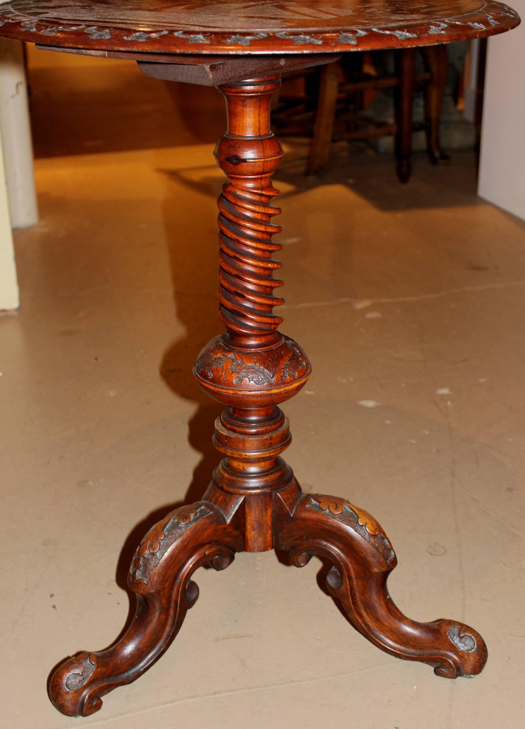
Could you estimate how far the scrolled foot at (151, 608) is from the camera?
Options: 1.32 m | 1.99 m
1.32 m
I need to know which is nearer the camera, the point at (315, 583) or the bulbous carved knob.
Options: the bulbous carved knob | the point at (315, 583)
the bulbous carved knob
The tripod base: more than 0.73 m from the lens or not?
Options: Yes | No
Yes
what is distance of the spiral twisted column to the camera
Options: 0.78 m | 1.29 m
1.29 m
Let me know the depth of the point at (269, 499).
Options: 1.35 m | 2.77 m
1.35 m
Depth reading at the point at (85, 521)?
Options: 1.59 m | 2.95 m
1.59 m
